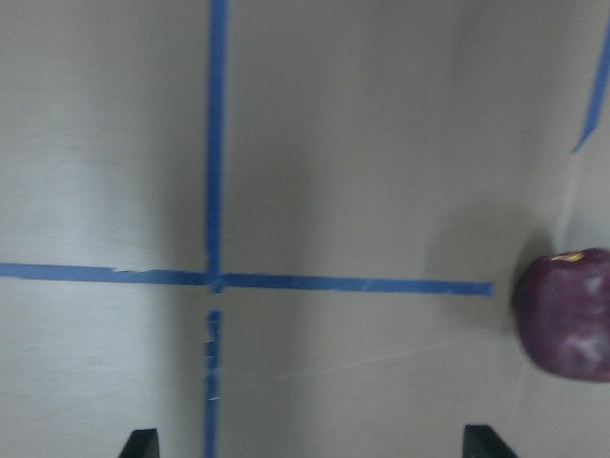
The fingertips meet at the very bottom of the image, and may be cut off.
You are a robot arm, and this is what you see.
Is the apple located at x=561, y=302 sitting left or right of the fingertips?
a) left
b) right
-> b
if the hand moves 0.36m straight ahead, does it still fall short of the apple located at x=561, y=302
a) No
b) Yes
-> a
